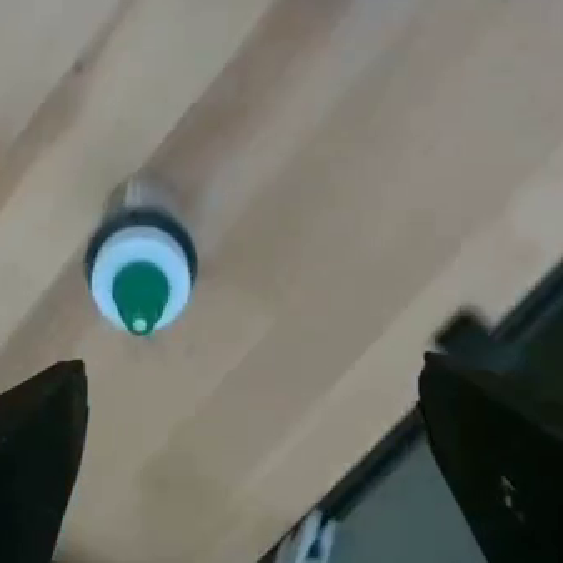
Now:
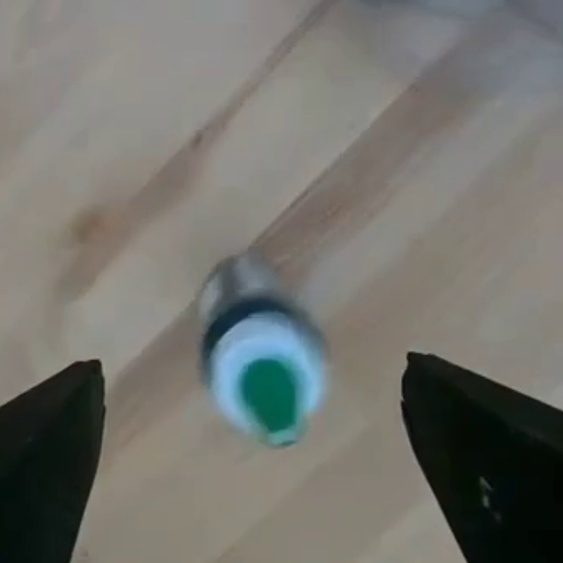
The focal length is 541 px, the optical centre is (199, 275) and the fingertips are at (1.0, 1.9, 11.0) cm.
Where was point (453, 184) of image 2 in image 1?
[326, 93]
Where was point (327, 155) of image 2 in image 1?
[206, 73]
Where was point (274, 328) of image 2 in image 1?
[145, 236]
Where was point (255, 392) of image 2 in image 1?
[122, 290]
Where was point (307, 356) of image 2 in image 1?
[177, 258]
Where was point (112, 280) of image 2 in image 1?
[14, 213]
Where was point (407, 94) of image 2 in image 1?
[274, 5]
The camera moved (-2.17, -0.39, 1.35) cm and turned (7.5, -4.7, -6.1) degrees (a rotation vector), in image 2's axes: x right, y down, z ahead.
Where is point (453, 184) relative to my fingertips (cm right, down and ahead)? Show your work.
In image 1: (326, 93)
Lens distortion: small
Without the rotation = (326, 93) rotated by (-7.5, 4.7, 6.1) degrees = (384, 182)
Parallax in x = 384 - 453 = -69 px
Pixels from centre = 384 - 199 = 185 px
Depth = (focal length × move right - pixels from centre × move ahead) / parallax = (541 × (-2.17) - 185 × 1.35) / (-69) = (-1173.97 - 249.75) / (-69) = -1423.72 / (-69) = 20.6 cm
Right of the camera = (x - centre x) × depth / focal length = (453 - 199) × 20.6 / 541 = 9.7 cm
Down from the camera = (y - centre y) × depth / focal length = (184 - 275) × 20.6 / 541 = -3.5 cm
From the fingertips = (right, down, depth) - fingertips = (9.7, -3.5, 20.6) - (1.0, 1.9, 11.0) = (8.7, -5.4, 9.6) cm
If I closed now, would that point be between the fingertips? no
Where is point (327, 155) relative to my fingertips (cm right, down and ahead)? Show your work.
In image 1: (206, 73)
Lens distortion: small
Without the rotation = (206, 73) rotated by (-7.5, 4.7, 6.1) degrees = (266, 153)
Parallax in x = 266 - 327 = -61 px
Pixels from centre = 266 - 199 = 67 px
Depth = (focal length × move right - pixels from centre × move ahead) / parallax = (541 × (-2.17) - 67 × 1.35) / (-61) = (-1173.97 - 90.45) / (-61) = -1264.42 / (-61) = 20.7 cm
Right of the camera = (x - centre x) × depth / focal length = (327 - 199) × 20.7 / 541 = 4.9 cm
Down from the camera = (y - centre y) × depth / focal length = (155 - 275) × 20.7 / 541 = -4.6 cm
From the fingertips = (right, down, depth) - fingertips = (4.9, -4.6, 20.7) - (1.0, 1.9, 11.0) = (3.9, -6.5, 9.7) cm
If I closed now, would that point be between the fingertips? no
